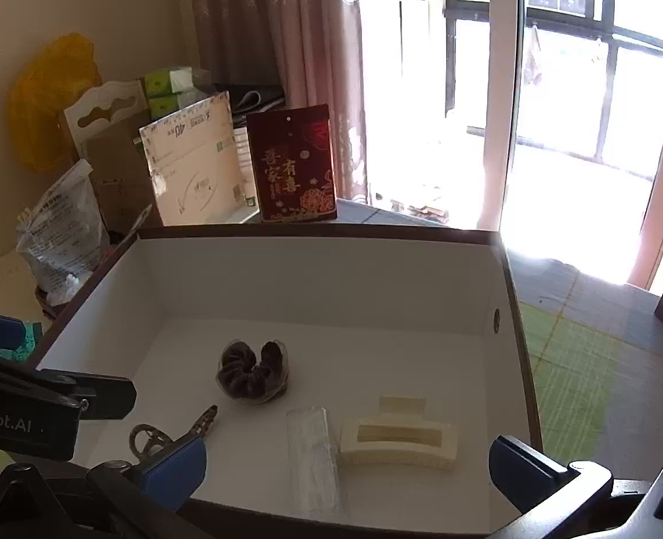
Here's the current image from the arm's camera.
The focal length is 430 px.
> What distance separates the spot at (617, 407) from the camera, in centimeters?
Roughly 31.7 cm.
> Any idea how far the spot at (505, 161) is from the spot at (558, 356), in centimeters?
Roughly 128.5 cm.
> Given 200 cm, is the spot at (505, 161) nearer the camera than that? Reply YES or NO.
YES.
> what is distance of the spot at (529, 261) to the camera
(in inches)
Roughly 20.0 in.
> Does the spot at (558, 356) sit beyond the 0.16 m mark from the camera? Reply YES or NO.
YES.
